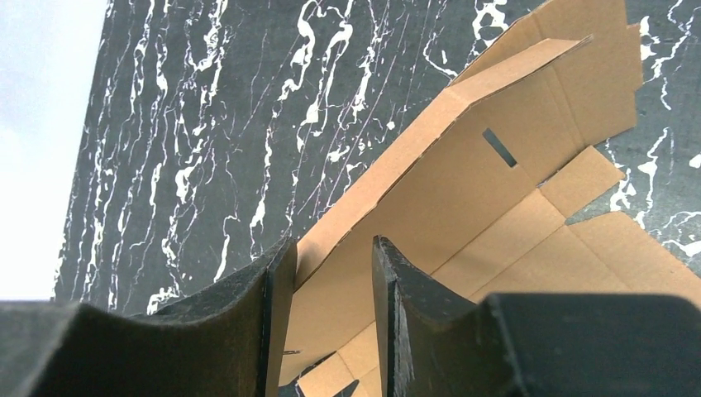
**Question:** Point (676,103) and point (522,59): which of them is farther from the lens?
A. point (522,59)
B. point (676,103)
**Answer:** B

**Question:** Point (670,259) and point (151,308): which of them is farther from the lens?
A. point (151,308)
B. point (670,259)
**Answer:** A

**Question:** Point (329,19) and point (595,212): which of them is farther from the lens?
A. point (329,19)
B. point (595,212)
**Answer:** A

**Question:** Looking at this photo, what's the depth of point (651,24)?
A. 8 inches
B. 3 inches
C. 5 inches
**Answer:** A

